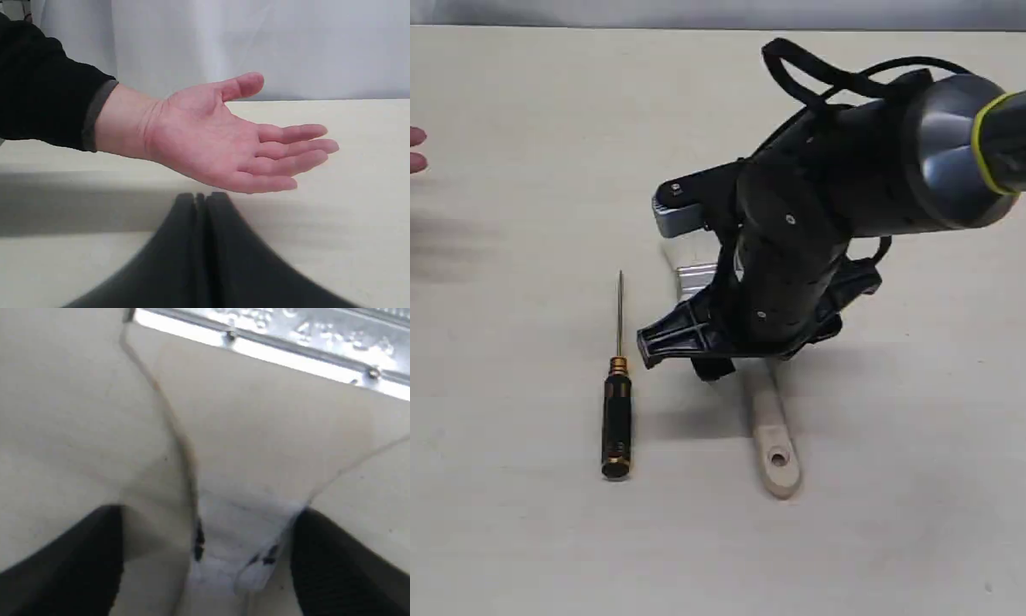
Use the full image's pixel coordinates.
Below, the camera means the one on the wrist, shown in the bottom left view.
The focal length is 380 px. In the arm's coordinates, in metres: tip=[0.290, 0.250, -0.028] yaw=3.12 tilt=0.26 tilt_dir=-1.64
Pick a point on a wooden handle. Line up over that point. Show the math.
Wooden handle: pixel (225, 547)
Where the gripper would land: (206, 536)
Offset right in the picture ≈ 0.006 m
Offset up in the picture ≈ -0.002 m
Picture right, in the arm's axes = (cos(yaw), sin(yaw)) = (cos(3.12), sin(3.12)) = (-1.000, 0.022)
Picture up, in the arm's axes = (-sin(yaw), cos(yaw)) = (-0.022, -1.000)
Move = offset right · picture right + offset up · picture up = 0.006 · (-1.000, 0.022) + (-0.002) · (-0.022, -1.000) = (-0.006, 0.002) m
New position = tip + move = (0.290, 0.250) + (-0.006, 0.002) = (0.284, 0.252) m
Length of the move = √((-0.006)² + 0.002²) = 0.006 m
Lined up to begin with (within 0.02 m)? 0.006 < 0.02, so yes
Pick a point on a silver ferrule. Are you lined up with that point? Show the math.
Silver ferrule: pixel (311, 354)
Where the gripper would land: (206, 536)
Offset right in the picture ≈ 0.029 m
Offset up in the picture ≈ 0.057 m
Picture right, in the arm's axes = (cos(yaw), sin(yaw)) = (cos(3.12), sin(3.12)) = (-1.000, 0.022)
Picture up, in the arm's axes = (-sin(yaw), cos(yaw)) = (-0.022, -1.000)
Move = offset right · picture right + offset up · picture up = 0.029 · (-1.000, 0.022) + 0.057 · (-0.022, -1.000) = (-0.030, -0.056) m
New position = tip + move = (0.290, 0.250) + (-0.030, -0.056) = (0.260, 0.194) m
Length of the move = √((-0.030)² + (-0.056)²) = 0.064 m
Lined up (within 0.02 m)? 0.064 ≥ 0.02, so no
